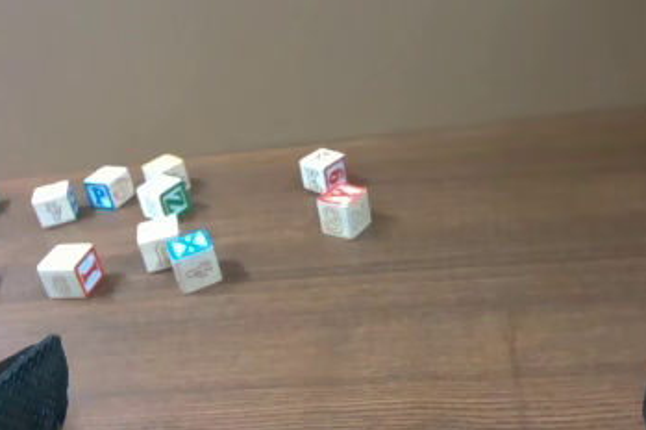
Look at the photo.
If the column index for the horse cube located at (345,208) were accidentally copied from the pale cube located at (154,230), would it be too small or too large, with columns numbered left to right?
too small
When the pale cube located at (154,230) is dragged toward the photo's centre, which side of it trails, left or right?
left
